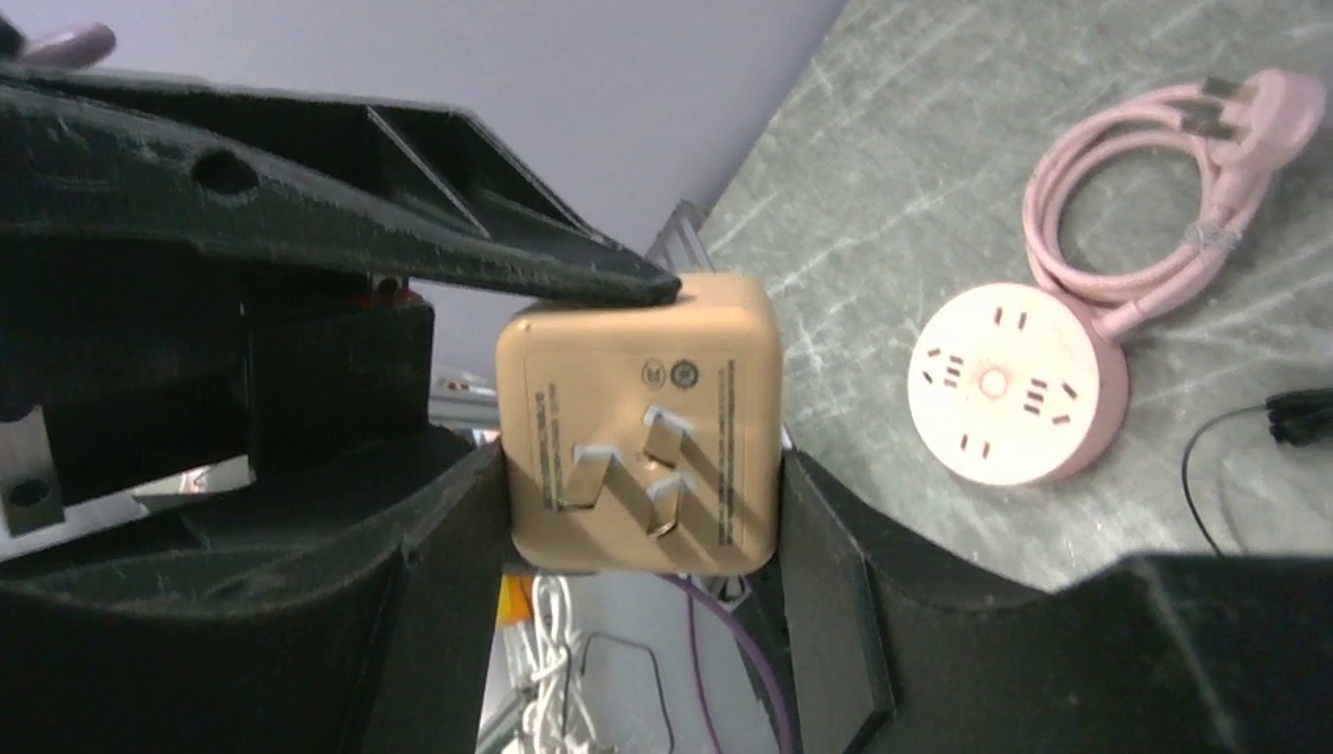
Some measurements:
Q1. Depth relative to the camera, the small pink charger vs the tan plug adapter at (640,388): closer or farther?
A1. farther

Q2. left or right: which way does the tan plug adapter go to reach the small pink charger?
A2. right

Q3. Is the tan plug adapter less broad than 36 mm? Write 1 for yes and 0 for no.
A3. 0

